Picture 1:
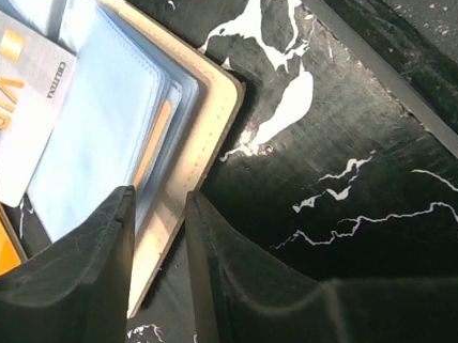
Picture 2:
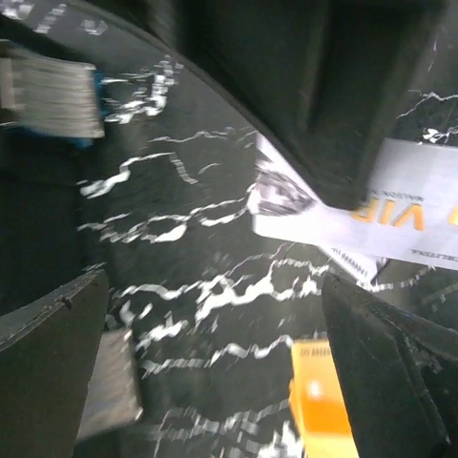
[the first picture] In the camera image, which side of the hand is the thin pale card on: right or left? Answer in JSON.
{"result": "left"}
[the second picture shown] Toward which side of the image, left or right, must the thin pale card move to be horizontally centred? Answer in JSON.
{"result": "left"}
